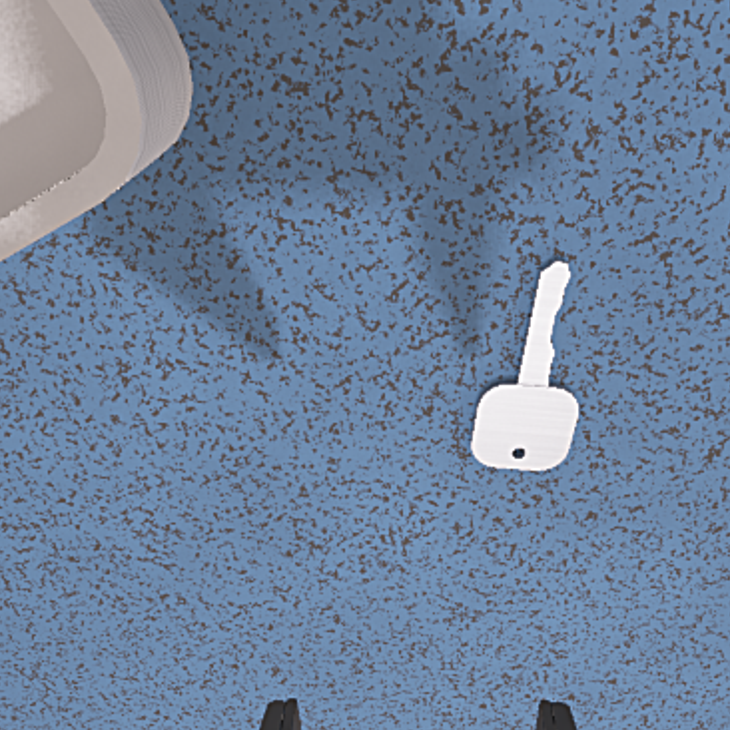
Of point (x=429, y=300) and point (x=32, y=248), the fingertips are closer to point (x=429, y=300).
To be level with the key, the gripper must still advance 8.4 centimetres.
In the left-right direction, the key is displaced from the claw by 3.0 centimetres to the right.
